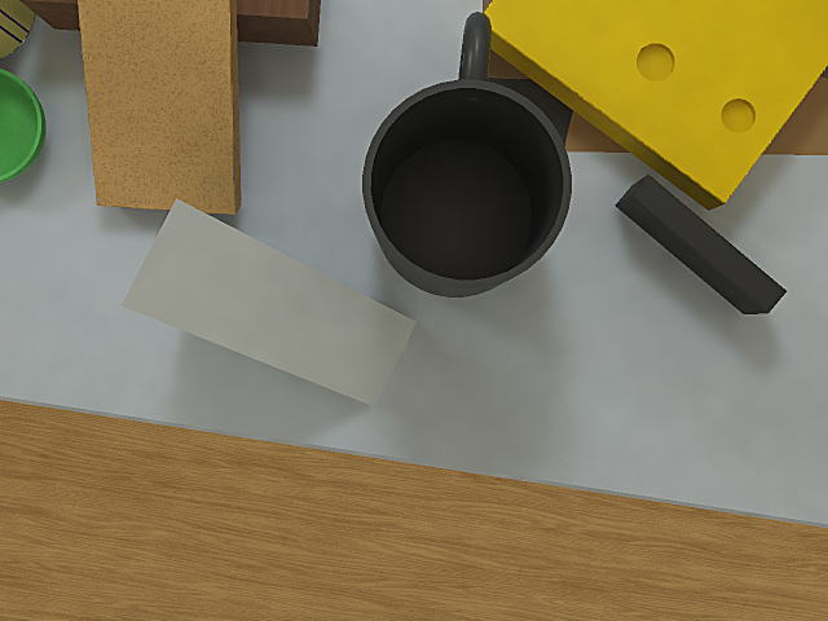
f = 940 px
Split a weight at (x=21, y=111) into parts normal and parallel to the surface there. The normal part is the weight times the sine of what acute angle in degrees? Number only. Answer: 90
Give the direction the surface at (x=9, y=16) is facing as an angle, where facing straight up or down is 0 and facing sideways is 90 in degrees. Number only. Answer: 90
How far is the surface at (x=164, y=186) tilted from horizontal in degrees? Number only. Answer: 27
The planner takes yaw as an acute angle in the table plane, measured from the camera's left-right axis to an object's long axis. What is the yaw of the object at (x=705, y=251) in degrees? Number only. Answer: 40
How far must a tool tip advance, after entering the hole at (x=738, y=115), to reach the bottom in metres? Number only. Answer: 0.004
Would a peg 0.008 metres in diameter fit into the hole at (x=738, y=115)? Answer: Yep
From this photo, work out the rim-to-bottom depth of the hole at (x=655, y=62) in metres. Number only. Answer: 0.004
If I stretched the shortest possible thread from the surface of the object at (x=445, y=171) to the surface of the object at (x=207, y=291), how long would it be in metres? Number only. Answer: 0.014
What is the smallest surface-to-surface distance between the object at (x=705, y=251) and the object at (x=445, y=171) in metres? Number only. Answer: 0.035
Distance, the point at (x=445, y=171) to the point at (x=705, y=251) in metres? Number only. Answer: 0.118
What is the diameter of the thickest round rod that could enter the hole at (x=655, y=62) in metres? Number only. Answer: 0.017
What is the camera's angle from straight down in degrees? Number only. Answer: 1
